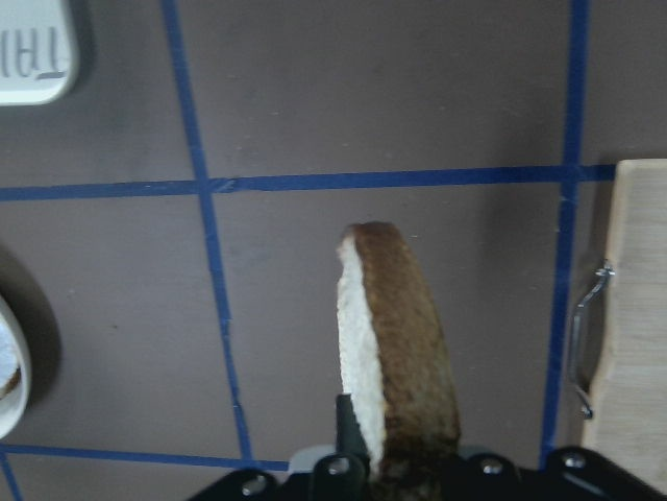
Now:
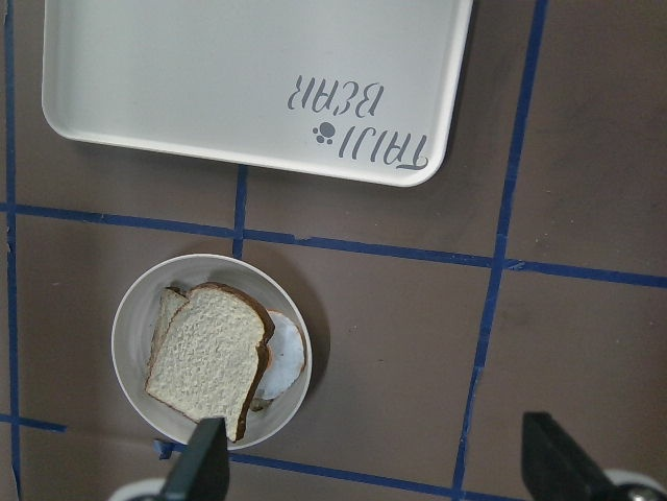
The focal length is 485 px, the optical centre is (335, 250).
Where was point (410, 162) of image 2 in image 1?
[50, 68]
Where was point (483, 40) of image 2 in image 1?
out of view
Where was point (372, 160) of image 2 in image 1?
[6, 75]
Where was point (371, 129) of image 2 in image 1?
out of view
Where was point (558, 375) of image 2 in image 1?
[318, 316]
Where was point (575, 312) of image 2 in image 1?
[317, 235]
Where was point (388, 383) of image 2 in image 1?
[130, 352]
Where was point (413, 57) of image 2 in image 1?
out of view
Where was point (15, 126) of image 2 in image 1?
out of view
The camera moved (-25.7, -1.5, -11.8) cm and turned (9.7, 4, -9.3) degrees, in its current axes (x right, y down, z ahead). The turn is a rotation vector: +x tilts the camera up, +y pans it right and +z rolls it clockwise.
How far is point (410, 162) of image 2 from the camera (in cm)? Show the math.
Match in image 1: (50, 68)
Lens distortion: small
With the camera's turn undone = (50, 68) rotated by (-9.7, -4, 9.3) degrees = (47, 106)
Disparity in x = 47 - 410 = -363 px
Pixels from centre = 47 - 335 = -288 px
Depth = (focal length * move right - pixels from centre * move ahead) / disparity = (485 * (-25.7) - (-288) * (-11.8)) / (-363) = (-12464.5 - 3398.4) / (-363) = -15862.9 / (-363) = 43.7 cm
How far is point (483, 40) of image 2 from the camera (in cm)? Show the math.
Match in image 1: out of view, so can't triangulate
Depth ~ 41.2 cm
